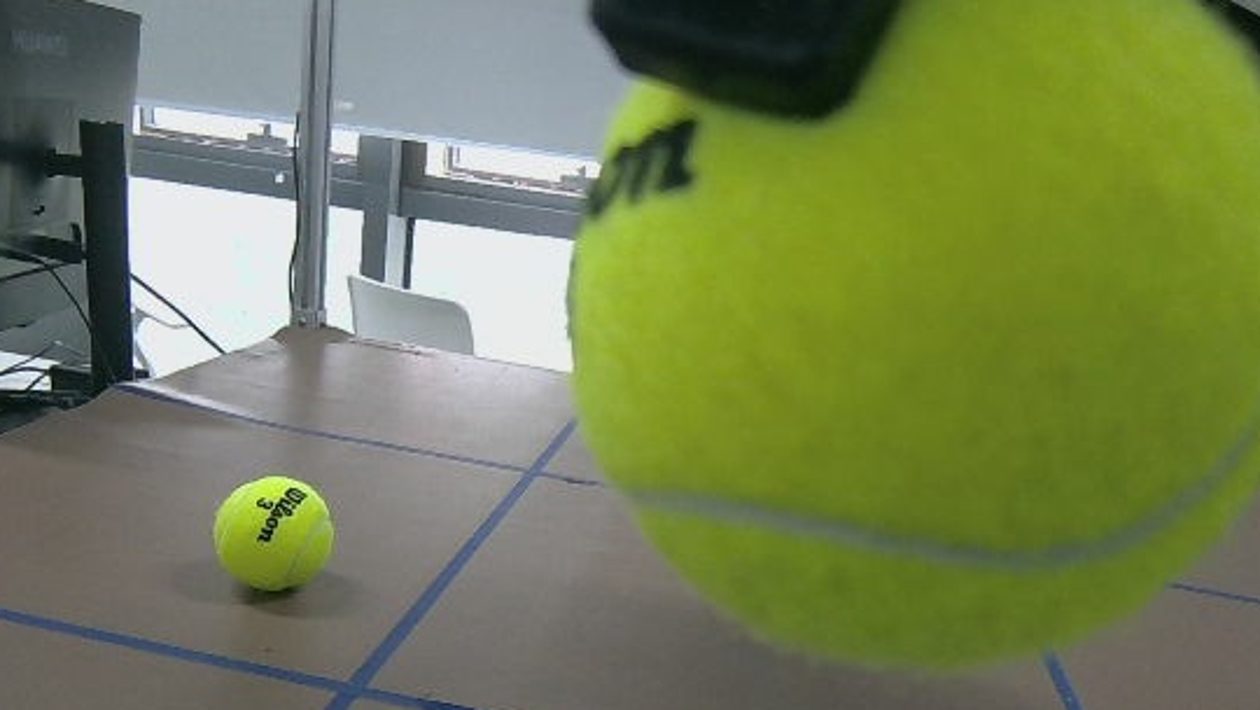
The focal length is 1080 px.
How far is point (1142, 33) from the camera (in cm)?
8.9
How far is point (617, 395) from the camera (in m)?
0.105
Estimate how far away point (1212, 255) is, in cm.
8.9
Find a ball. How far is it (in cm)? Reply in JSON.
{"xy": [939, 356], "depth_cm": 9.0}
